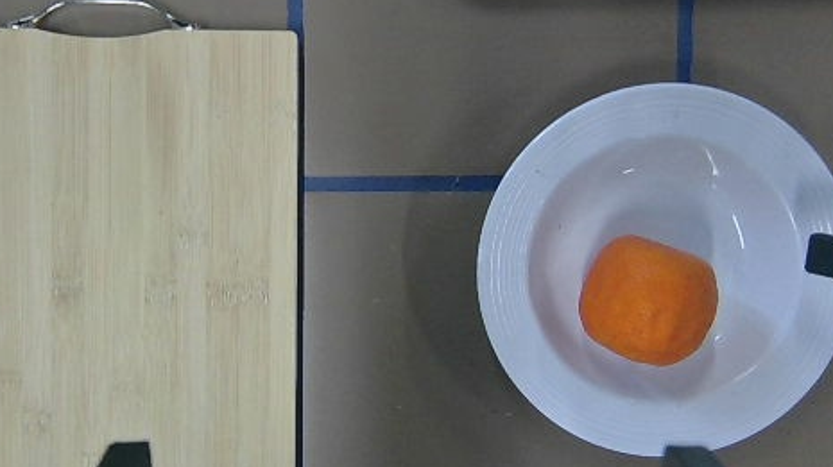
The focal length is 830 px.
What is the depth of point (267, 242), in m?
0.514
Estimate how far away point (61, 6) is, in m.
0.516
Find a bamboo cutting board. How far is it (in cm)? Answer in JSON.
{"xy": [103, 186], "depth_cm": 51.3}
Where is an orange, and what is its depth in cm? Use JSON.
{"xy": [647, 303], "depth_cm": 45.5}
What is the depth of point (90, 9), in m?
0.517
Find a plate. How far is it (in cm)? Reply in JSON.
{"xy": [687, 165], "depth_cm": 50.2}
